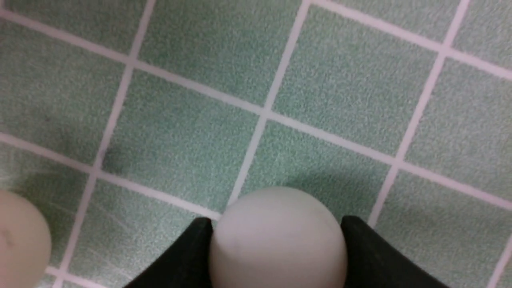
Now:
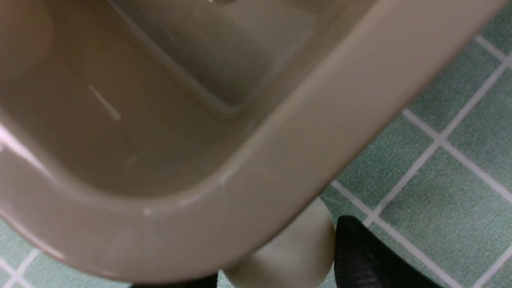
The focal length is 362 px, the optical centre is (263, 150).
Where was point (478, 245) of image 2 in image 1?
[215, 162]
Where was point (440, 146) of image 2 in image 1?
[135, 69]
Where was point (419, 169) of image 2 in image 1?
[124, 103]
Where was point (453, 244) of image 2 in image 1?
[189, 170]
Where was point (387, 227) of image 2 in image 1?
[115, 178]
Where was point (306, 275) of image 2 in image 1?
out of view
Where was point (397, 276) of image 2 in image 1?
on the gripper
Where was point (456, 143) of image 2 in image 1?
[150, 58]
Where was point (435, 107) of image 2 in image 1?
[113, 26]
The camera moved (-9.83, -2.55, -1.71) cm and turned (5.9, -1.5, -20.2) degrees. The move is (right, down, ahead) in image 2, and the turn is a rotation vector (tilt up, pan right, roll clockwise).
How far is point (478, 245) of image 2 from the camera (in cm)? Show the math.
In image 1: (215, 162)
Lens distortion: small
Corrected for the turn = (215, 162) rotated by (-5.9, 1.5, 20.2) degrees = (216, 183)
Shift in x = 216 - 478 = -262 px
Pixels from centre = 216 - 263 = -47 px
Depth = (focal length * move right - pixels from centre * move ahead) / shift = (362 * (-9.83) - (-47) * (-1.71)) / (-262) = (-3558.46 - 80.37) / (-262) = -3638.83 / (-262) = 13.9 cm
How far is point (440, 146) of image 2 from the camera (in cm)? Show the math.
In image 1: (135, 69)
Lens distortion: small
Corrected for the turn = (135, 69) rotated by (-5.9, 1.5, 20.2) degrees = (176, 71)
Shift in x = 176 - 440 = -264 px
Pixels from centre = 176 - 263 = -87 px
Depth = (focal length * move right - pixels from centre * move ahead) / shift = (362 * (-9.83) - (-87) * (-1.71)) / (-264) = (-3558.46 - 148.77) / (-264) = -3707.23 / (-264) = 14.0 cm
